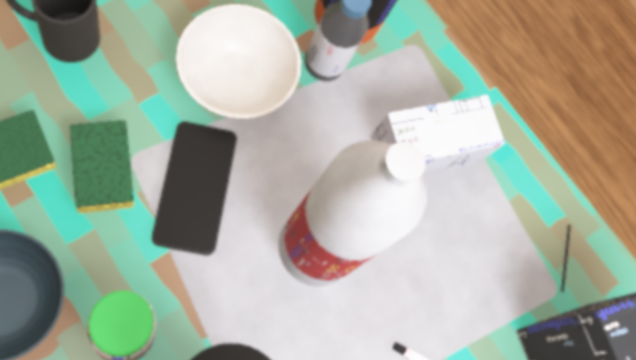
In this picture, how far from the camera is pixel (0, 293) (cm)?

77.3

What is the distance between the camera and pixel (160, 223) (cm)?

82.2

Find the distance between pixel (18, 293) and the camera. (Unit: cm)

77.6

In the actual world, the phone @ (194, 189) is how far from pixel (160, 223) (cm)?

5.2

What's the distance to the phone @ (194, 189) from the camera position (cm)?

84.1

